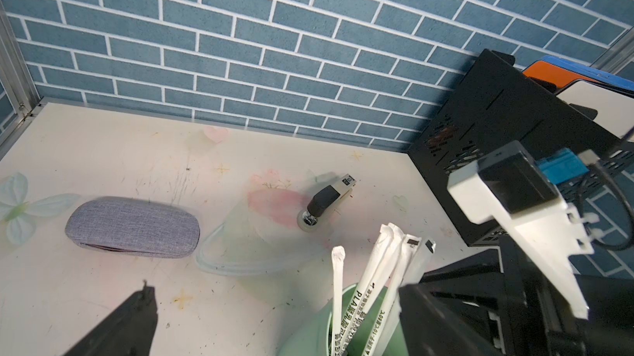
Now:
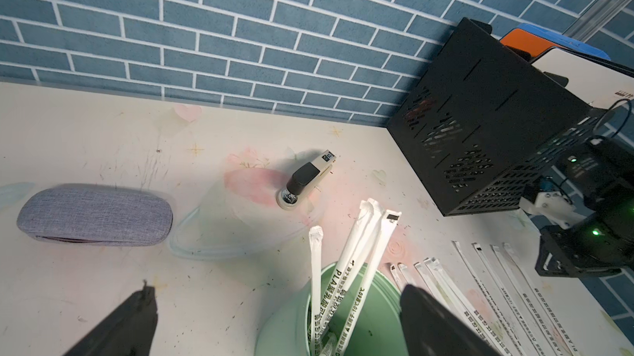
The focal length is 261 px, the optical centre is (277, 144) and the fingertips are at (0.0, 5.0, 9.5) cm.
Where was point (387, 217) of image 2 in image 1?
[407, 242]
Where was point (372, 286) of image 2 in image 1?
[391, 309]
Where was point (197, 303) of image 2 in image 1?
[220, 317]
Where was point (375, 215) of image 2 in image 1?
[395, 240]
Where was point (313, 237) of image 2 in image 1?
[335, 256]
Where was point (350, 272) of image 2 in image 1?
[370, 294]
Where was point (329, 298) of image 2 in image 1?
[349, 319]
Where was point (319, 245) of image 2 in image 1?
[341, 265]
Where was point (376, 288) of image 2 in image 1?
[396, 312]
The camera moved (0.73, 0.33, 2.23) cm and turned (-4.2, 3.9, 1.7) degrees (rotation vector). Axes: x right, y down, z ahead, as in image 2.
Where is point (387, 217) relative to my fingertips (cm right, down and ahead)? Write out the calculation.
In image 1: (407, 242)
Lens distortion: small
Corrected for the turn = (407, 242) rotated by (4.2, -3.9, -1.7) degrees = (385, 215)
Parallax in x = 385 - 387 = -2 px, too small to triangulate
Estimated depth ≈ 21.5 cm
Right of the camera ≈ 9.1 cm
Down from the camera ≈ 5.6 cm
Offset = (right, down, depth) - fingertips = (9.1, 5.6, 21.5) - (0.0, 5.0, 9.5) = (9.1, 0.6, 12.0) cm
Between the fingers? no
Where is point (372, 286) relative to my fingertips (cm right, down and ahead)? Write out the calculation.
In image 1: (391, 309)
Lens distortion: small
Corrected for the turn = (391, 309) rotated by (4.2, -3.9, -1.7) degrees = (370, 277)
Parallax in y = 277 - 286 = -9 px, too small to triangulate
Estimated depth ≈ 24.9 cm
Right of the camera ≈ 9.1 cm
Down from the camera ≈ 12.6 cm
Offset = (right, down, depth) - fingertips = (9.1, 12.6, 24.9) - (0.0, 5.0, 9.5) = (9.1, 7.6, 15.4) cm
Between the fingers? no
